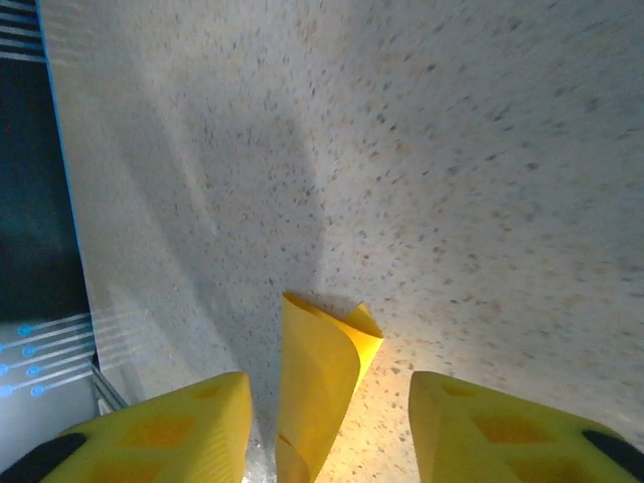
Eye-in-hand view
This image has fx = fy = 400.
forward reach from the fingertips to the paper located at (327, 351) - 9.3 cm
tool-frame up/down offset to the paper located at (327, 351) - 7.0 cm down
